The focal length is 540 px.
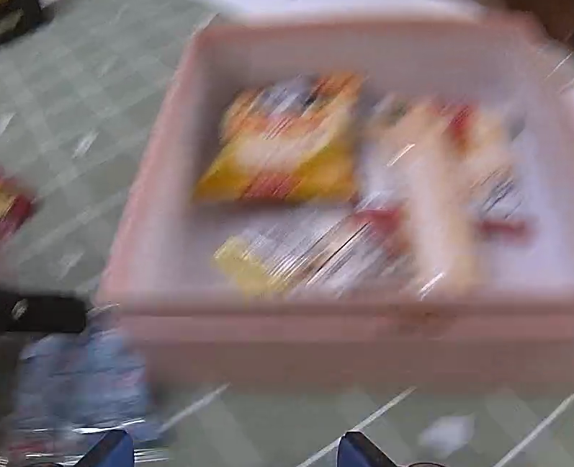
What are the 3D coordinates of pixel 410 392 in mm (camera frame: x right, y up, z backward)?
(53, -65, -215)

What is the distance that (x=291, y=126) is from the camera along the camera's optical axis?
29.4cm

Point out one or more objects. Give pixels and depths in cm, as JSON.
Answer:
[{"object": "glossy yellow bag", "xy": [284, 145], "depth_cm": 28.1}, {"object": "long pale stick-shaped pack", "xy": [434, 210], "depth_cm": 24.0}, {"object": "pink box", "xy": [378, 325], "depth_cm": 17.9}, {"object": "green mat", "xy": [284, 442], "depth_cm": 20.8}]

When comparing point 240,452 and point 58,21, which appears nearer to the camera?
point 240,452

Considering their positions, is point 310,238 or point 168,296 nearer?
point 168,296

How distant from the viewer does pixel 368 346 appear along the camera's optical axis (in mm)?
188

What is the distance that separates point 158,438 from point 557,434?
172 mm

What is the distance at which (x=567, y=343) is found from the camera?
179 mm

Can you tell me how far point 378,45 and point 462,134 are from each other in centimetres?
7.4

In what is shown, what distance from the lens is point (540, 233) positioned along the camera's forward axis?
258 millimetres

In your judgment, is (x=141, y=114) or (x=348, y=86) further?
(x=141, y=114)

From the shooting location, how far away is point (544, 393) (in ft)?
0.681

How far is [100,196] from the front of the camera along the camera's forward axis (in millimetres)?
322

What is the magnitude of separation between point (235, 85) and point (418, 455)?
0.239 metres

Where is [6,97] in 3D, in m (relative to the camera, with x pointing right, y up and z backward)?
(-0.250, 0.133, -0.434)

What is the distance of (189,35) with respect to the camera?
1.465ft

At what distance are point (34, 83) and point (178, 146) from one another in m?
0.270

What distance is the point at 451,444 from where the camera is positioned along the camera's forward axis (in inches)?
7.84
